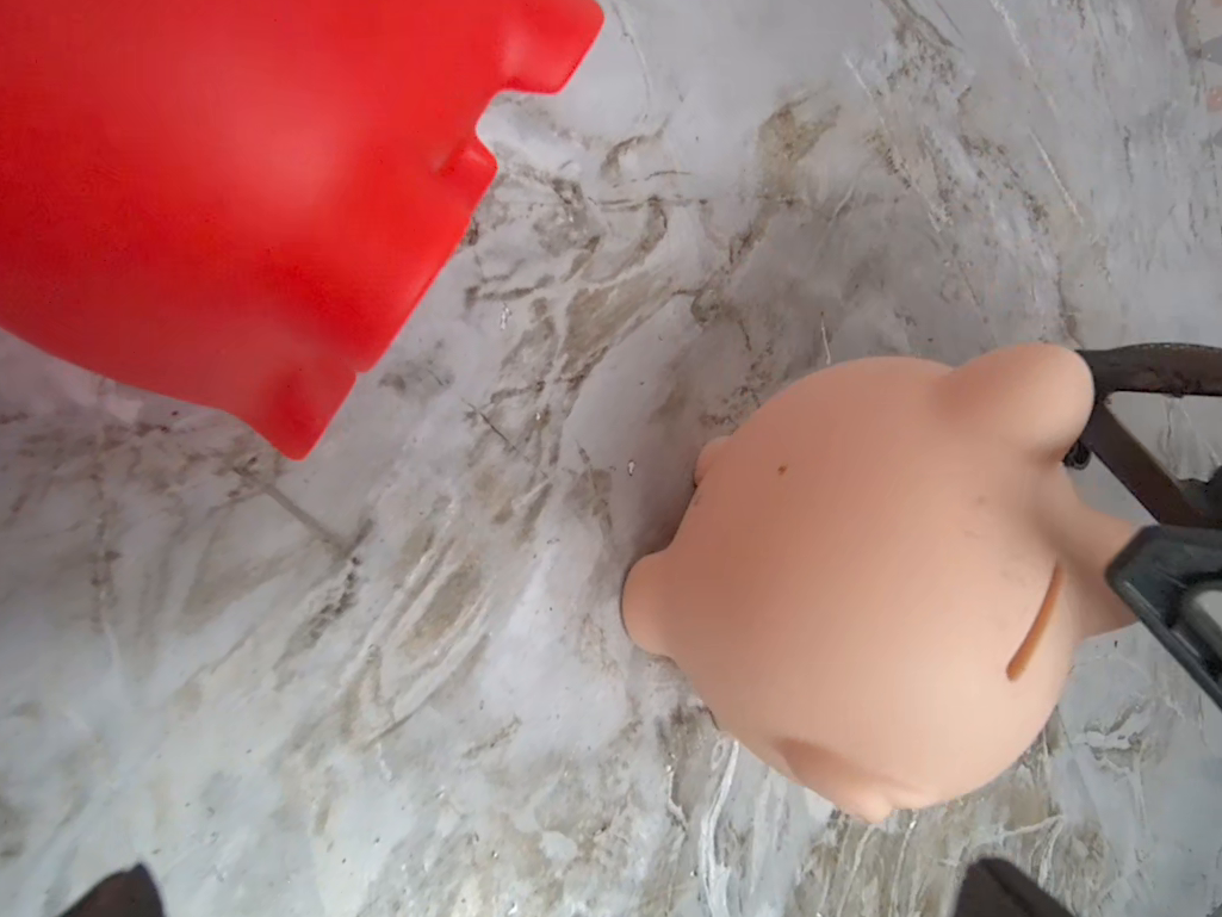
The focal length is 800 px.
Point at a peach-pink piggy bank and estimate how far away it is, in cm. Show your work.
Position in the image: (876, 594)
Edge pixels: (745, 746), (1066, 349)
Apparent size = sqrt((1066 - 745)^2 + (746 - 349)^2) = 511 px
Physical size: about 11.7 cm
Distance from the camera = focal length * physical size / apparent size = 800 * 11.7 / 511 = 18.3 cm
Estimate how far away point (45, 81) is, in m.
0.089
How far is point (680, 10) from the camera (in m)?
0.278
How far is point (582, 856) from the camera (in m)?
0.226
